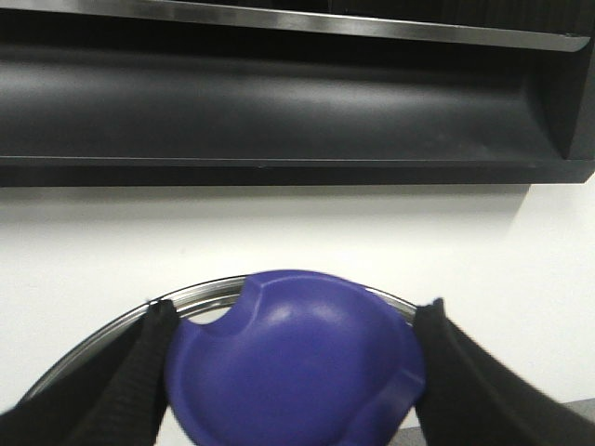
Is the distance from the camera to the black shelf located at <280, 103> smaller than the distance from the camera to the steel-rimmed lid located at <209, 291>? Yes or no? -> no
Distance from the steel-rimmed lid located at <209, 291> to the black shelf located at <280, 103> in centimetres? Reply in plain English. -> The distance is about 23.4 centimeters.
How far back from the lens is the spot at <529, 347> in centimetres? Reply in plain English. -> Roughly 54.9 centimeters.
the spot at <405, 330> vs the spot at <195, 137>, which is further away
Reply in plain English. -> The spot at <195, 137> is more distant.
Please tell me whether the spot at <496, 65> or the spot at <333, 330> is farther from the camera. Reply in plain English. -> The spot at <496, 65>, I'd say.
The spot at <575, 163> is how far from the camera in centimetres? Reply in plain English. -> The spot at <575, 163> sits about 42.2 centimeters away.
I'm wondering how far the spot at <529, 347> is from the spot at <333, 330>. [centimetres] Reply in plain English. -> Close to 52.9 centimeters.
